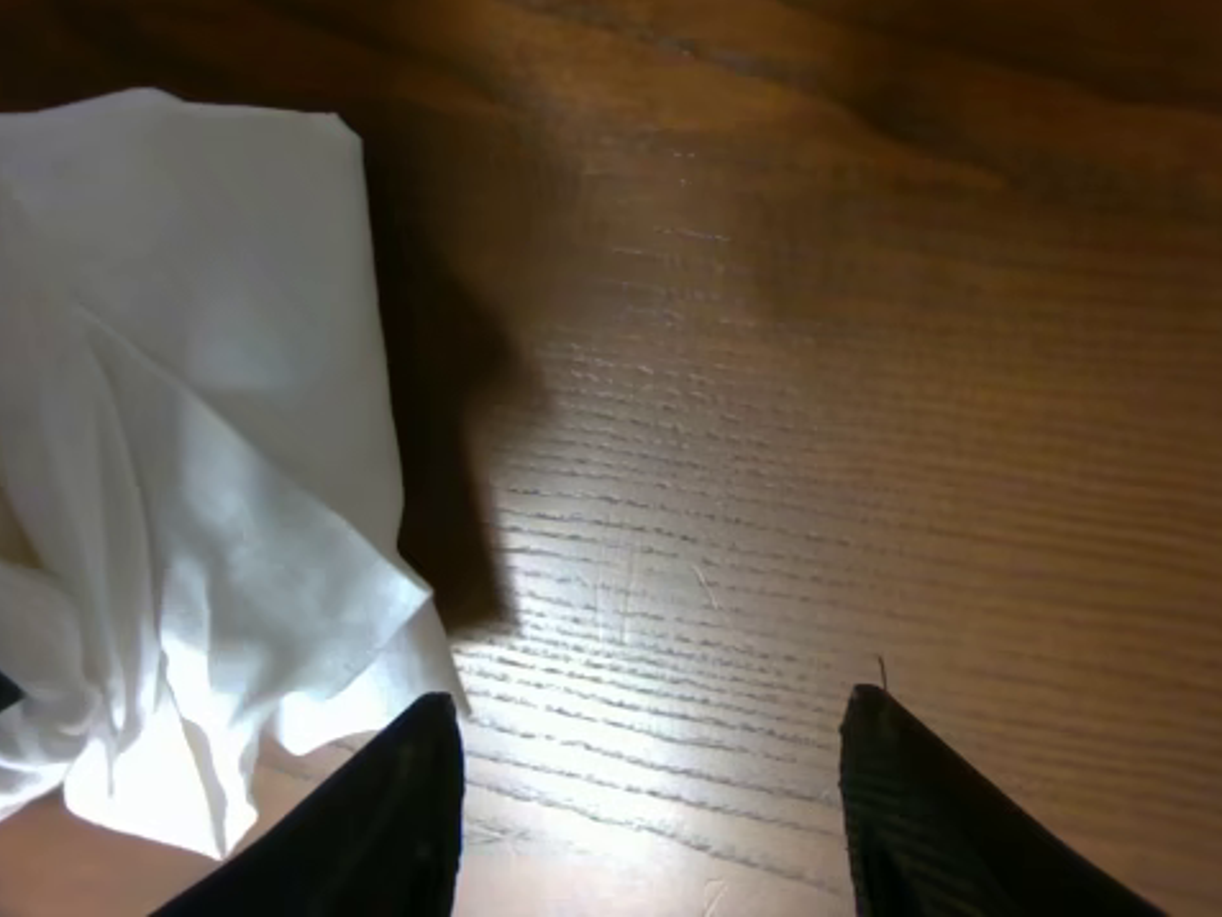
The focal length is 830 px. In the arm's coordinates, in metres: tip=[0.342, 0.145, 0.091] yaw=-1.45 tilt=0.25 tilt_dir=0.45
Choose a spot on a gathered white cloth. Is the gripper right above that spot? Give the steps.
Gathered white cloth: pixel (121, 480)
Where the gripper would land: (684, 521)
Error right in the image ≈ -0.091 m
Error up in the image ≈ 0.021 m
Image right, in the arm's axes = (cos(yaw), sin(yaw)) = (cos(-1.45), sin(-1.45)) = (0.121, -0.993)
Image up, in the arm's axes = (-sin(yaw), cos(yaw)) = (0.993, 0.121)
Move = error right × image right + error up × image up = -0.091 × (0.121, -0.993) + 0.021 × (0.993, 0.121) = (0.010, 0.093) m
New position = tip + move = (0.342, 0.145) + (0.010, 0.093) = (0.352, 0.238) m
Length of the move = √(0.010² + 0.093²) = 0.094 m
Lined up (within 0.02 m)? 0.094 ≥ 0.02, so no
